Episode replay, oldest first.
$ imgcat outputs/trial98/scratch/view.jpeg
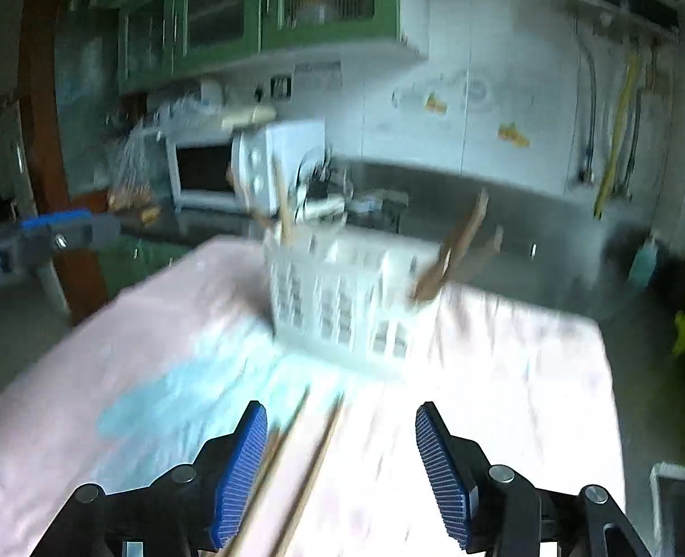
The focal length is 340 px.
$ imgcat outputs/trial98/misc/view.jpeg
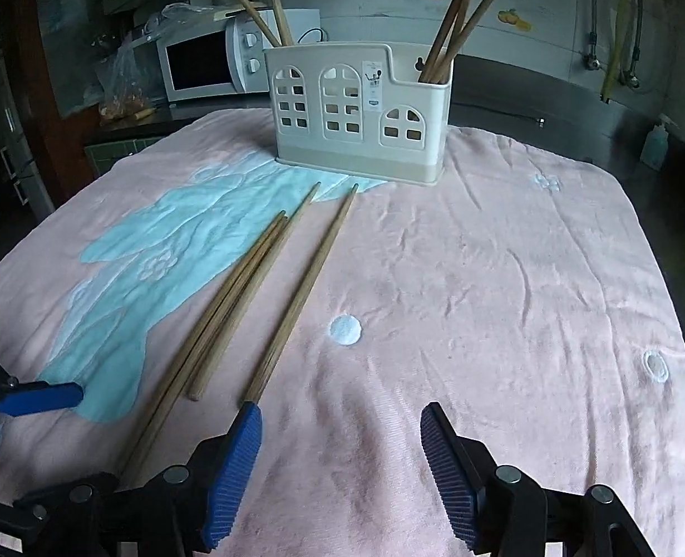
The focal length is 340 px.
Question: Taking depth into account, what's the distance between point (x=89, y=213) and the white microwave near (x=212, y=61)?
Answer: ~695 millimetres

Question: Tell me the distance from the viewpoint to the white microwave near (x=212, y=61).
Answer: ~791 millimetres

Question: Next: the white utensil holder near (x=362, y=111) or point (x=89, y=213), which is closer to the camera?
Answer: the white utensil holder near (x=362, y=111)

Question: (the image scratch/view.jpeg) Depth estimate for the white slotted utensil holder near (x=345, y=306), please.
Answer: ~344 millimetres

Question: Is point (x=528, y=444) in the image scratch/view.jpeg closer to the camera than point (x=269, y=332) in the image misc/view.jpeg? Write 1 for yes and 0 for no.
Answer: 0

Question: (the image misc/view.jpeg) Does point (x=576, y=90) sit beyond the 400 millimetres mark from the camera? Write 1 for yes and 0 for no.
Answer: 1

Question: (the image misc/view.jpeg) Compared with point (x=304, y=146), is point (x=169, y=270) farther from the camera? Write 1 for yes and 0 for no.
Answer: 0

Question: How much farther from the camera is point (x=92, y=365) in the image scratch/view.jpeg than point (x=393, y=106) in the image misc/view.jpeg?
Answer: 80 millimetres

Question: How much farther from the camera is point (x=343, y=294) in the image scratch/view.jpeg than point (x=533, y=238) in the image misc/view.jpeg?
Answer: 70 millimetres

